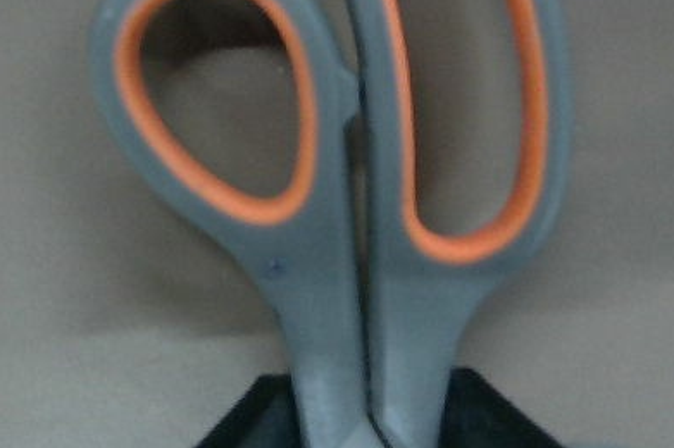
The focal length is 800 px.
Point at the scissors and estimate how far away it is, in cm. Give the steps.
Position in the image: (371, 360)
Edges: (239, 263), (567, 87)
Apparent size = √((567 - 239)² + (263 - 87)²) = 372 px
Physical size ≈ 6.7 cm
Distance from the camera = focal length · physical size / apparent size = 800 · 6.7 / 372 = 14.4 cm
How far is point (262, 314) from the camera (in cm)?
15.3
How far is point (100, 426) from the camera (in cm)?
15.4
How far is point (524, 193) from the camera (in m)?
0.14
